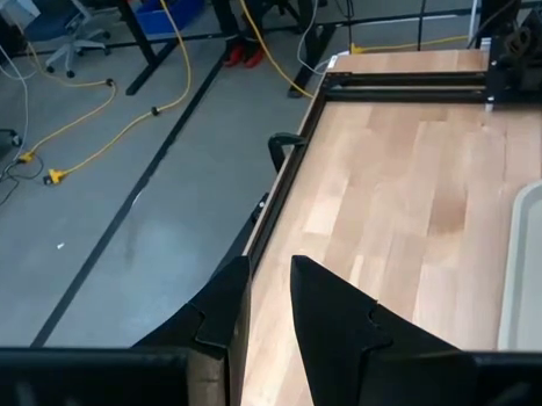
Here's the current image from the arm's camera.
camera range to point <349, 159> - 74 centimetres
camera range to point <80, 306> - 172 centimetres
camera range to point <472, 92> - 76 centimetres
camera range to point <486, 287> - 53 centimetres
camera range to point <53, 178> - 239 centimetres
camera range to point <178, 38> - 331 centimetres
